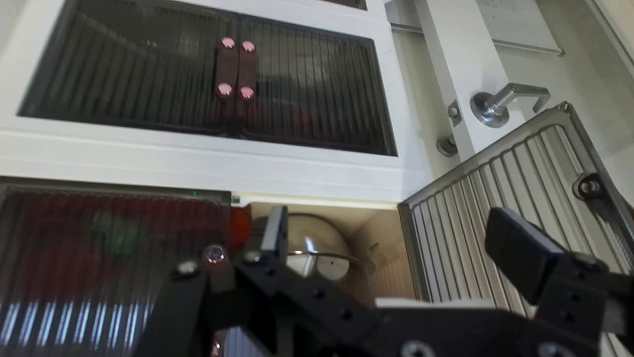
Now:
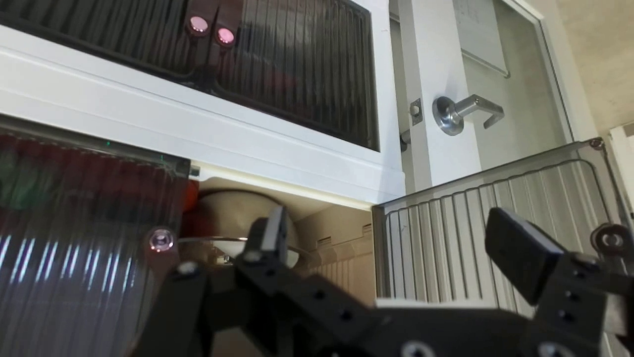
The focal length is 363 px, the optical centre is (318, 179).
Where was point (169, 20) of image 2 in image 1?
[203, 91]
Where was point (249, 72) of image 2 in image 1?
[270, 115]
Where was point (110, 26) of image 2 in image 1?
[162, 106]
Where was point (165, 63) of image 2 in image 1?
[204, 123]
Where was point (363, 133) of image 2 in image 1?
[382, 143]
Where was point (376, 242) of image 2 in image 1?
[408, 237]
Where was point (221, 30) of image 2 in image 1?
[242, 89]
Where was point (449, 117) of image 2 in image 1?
[490, 110]
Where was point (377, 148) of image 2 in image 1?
[395, 154]
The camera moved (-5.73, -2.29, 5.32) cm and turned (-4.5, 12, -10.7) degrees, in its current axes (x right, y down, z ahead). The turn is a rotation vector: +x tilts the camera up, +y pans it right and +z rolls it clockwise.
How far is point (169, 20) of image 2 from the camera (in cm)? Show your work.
Match in image 1: (203, 91)
Lens distortion: small
Corrected for the turn = (203, 91) rotated by (4.5, -12, 10.7) degrees = (132, 21)
Disparity in x = 132 − 169 = -37 px
Pixels from centre = 132 − 318 = -186 px
Depth = (focal length × move right − pixels from centre × move ahead) ÷ disparity = (363 × (-5.73) − (-186) × 5.32) ÷ (-37) = (-2079.99 − (-989.52)) ÷ (-37) = -1090.47 ÷ (-37) = 29.5 cm
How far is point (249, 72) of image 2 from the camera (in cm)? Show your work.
Match in image 1: (270, 115)
Lens distortion: small
Corrected for the turn = (270, 115) rotated by (4.5, -12, 10.7) degrees = (205, 66)
Disparity in x = 205 − 249 = -44 px
Pixels from centre = 205 − 318 = -113 px
Depth = (focal length × move right − pixels from centre × move ahead) ÷ disparity = (363 × (-5.73) − (-113) × 5.32) ÷ (-44) = (-2079.99 − (-601.16)) ÷ (-44) = -1478.83 ÷ (-44) = 33.6 cm
